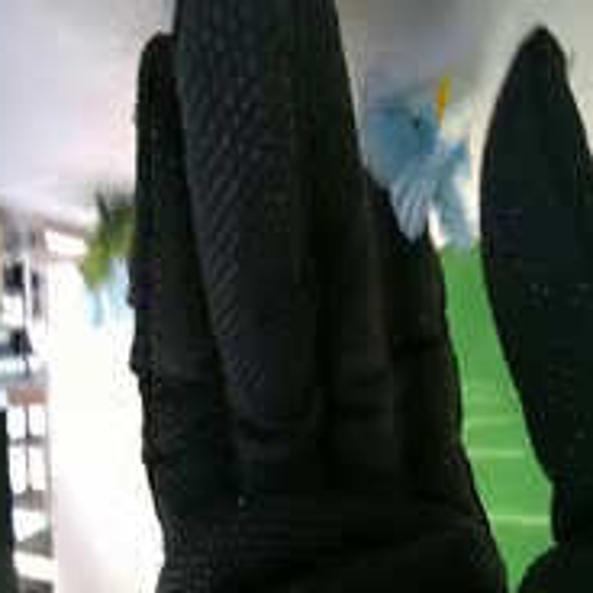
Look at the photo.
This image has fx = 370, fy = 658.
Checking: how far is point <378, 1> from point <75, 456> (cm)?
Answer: About 368.3 centimeters
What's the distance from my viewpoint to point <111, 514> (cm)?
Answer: About 303.8 centimeters
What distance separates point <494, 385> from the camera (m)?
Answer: About 1.093 meters
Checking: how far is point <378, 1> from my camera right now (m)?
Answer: About 0.093 meters
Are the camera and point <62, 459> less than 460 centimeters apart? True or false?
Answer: True
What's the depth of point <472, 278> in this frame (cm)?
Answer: About 112.9 centimeters
